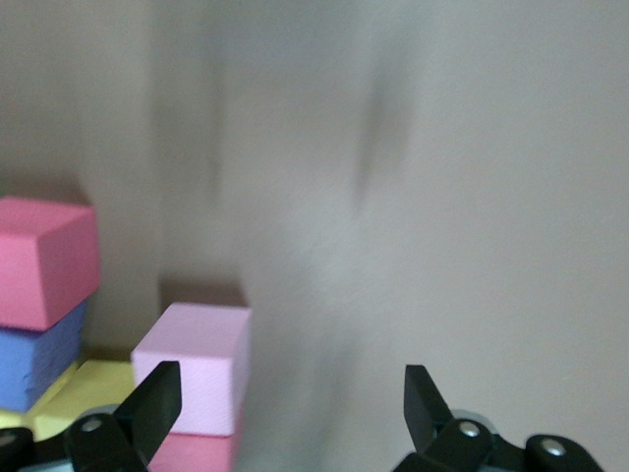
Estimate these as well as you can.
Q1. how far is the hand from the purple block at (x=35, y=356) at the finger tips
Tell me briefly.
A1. 6.8 inches from the fingertips.

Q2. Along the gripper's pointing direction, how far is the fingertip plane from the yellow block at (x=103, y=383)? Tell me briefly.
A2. 4.3 inches.

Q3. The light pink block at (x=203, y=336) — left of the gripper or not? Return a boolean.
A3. True

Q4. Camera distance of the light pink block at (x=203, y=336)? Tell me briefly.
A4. Approximately 9.4 inches.

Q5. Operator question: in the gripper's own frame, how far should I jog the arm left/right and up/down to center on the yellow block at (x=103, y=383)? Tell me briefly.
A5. You'd move 5.8 inches to the left and 2.1 inches down.

